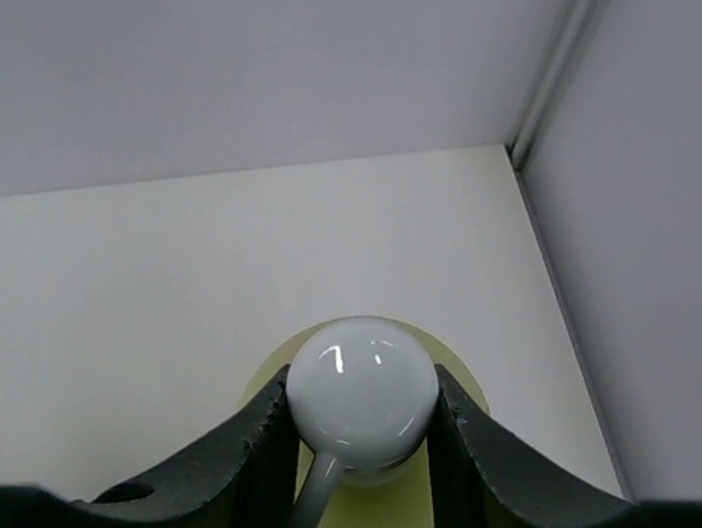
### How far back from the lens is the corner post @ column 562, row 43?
61.9 cm

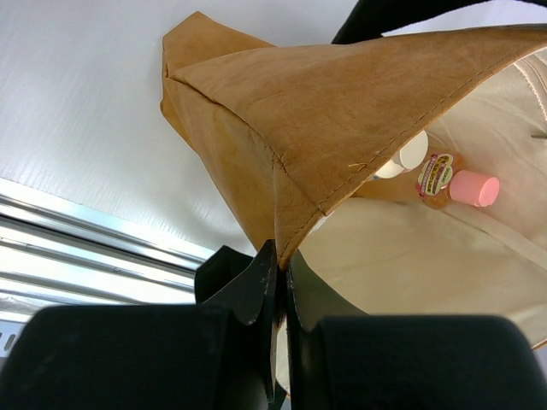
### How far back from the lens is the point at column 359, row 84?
13.4 cm

